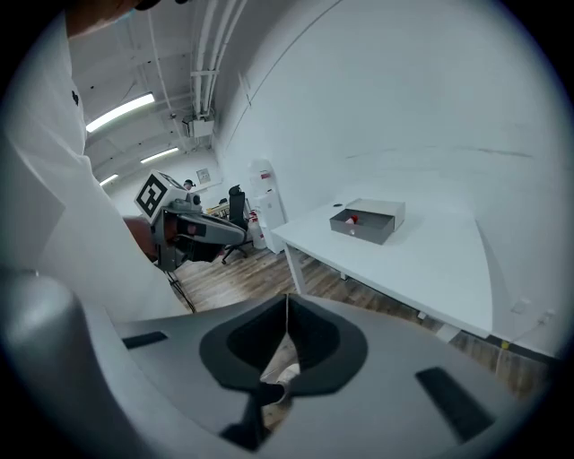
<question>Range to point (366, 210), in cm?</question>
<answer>50.1 centimeters</answer>
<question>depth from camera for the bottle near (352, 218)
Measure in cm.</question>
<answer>54.6 centimeters</answer>
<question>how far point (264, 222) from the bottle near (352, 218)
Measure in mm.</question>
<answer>1268 millimeters</answer>
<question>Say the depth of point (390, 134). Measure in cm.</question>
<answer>49.8 centimeters</answer>
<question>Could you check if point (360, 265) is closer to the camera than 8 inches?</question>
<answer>No</answer>
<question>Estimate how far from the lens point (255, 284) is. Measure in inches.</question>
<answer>54.1 inches</answer>
